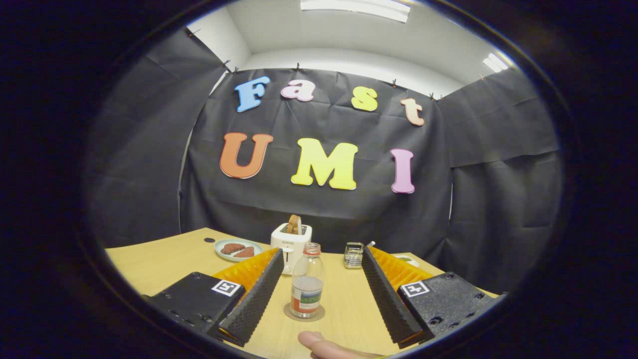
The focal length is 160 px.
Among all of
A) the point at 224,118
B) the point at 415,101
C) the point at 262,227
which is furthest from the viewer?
the point at 415,101

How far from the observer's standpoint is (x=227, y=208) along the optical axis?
2.493 feet

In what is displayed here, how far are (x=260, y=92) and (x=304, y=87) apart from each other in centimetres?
30.2

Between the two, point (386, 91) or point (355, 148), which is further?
point (386, 91)

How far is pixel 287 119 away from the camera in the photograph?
34.19 inches

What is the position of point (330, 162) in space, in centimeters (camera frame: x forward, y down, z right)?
(84.2, -14.0, 3.4)

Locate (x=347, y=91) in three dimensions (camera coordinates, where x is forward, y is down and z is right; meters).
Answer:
(0.933, -0.731, 0.163)

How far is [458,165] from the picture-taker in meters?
0.819

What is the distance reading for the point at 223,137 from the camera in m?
0.828

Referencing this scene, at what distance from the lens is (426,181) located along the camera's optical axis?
86.2cm

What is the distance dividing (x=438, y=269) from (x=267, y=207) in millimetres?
849

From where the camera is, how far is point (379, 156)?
0.870 metres

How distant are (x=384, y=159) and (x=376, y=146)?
0.337 feet

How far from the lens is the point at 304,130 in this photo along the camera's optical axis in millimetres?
865

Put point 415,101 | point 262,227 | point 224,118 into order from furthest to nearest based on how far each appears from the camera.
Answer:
1. point 415,101
2. point 224,118
3. point 262,227

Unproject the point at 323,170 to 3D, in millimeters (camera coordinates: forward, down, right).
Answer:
(832, -90, 0)

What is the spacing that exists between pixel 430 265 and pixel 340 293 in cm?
44.8

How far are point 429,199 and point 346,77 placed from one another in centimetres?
113.8

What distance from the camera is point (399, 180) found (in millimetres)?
846

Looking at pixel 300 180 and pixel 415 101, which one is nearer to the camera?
pixel 300 180

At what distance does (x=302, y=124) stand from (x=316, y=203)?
50.9cm

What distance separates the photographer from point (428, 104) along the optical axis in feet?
3.178

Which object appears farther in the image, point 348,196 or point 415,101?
point 415,101
